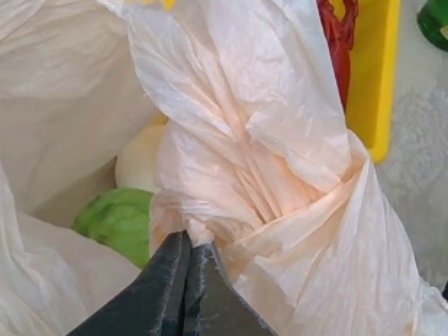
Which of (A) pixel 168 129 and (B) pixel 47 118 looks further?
(B) pixel 47 118

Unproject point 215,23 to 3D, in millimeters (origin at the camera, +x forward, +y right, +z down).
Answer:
(145, -2, -37)

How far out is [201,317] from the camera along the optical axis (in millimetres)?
91

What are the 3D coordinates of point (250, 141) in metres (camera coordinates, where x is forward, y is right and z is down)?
(0.142, 0.006, -0.007)

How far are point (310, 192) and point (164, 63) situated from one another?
5.1 cm

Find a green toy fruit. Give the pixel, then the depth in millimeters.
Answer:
[119, 223], 272 millimeters

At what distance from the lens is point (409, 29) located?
576 mm

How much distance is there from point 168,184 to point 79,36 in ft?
0.250

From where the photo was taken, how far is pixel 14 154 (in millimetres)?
207

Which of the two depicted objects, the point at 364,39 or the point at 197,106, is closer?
the point at 197,106

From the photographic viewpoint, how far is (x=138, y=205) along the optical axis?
27.9 cm

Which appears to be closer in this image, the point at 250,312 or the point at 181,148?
the point at 250,312

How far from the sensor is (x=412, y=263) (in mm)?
161

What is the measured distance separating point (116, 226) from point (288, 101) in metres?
0.151

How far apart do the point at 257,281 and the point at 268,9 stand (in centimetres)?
7.0

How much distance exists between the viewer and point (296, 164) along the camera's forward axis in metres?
0.145

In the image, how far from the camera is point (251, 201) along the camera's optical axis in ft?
0.476

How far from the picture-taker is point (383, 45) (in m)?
0.448
